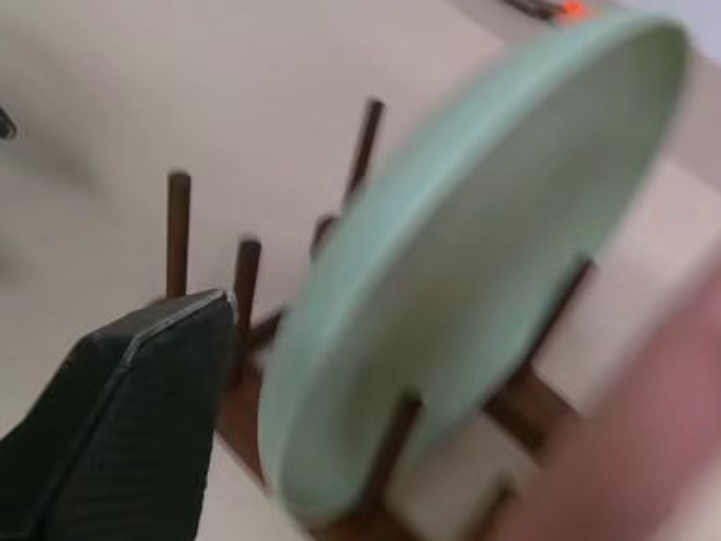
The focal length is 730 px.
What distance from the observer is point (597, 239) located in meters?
0.287

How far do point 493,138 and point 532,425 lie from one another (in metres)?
0.192

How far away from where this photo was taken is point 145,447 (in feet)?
0.248

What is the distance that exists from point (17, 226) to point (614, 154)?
26.4cm

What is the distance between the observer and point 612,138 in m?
0.239

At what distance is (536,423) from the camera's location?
306 millimetres

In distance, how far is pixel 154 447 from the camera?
7.8cm

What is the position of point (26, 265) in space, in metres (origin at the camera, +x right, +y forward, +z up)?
(-0.145, 0.334, 0.002)

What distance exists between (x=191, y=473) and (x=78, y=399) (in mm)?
23

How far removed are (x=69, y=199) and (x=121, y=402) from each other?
0.321 metres

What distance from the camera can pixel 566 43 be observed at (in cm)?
15.6

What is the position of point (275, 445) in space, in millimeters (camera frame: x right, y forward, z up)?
(-19, 169, -40)

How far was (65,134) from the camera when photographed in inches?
15.57

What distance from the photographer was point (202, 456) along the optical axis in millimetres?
92

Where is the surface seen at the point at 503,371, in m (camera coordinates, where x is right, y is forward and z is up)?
(0.060, 0.302, -0.042)

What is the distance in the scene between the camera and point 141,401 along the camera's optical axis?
0.075 m
